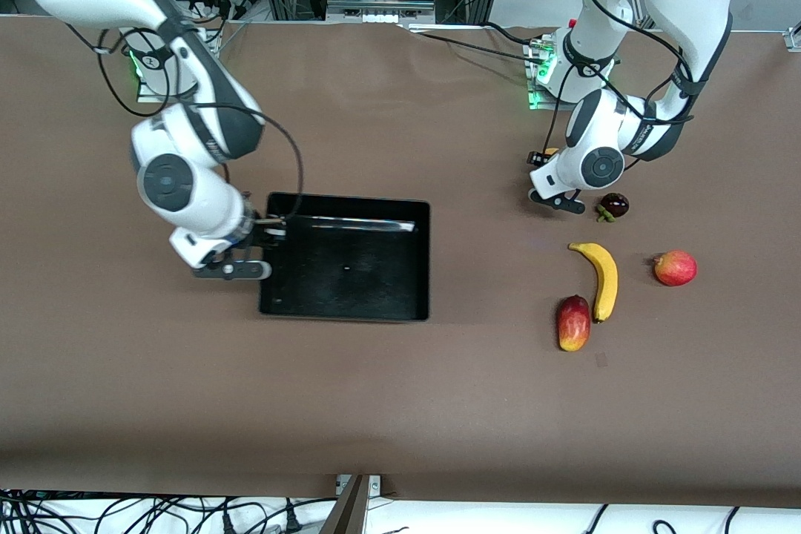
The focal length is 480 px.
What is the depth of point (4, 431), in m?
0.996
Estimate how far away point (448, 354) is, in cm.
104.9
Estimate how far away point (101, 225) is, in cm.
114.4
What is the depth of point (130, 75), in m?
1.271
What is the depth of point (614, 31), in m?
1.052
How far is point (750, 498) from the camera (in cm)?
96.0
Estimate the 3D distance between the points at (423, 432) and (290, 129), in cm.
79.3
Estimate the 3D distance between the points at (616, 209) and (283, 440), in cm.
90.0
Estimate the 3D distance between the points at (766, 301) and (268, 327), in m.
1.121
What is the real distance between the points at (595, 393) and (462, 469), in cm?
32.7
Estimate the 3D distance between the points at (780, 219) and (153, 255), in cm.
148.6
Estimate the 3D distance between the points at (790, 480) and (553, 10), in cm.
205.8
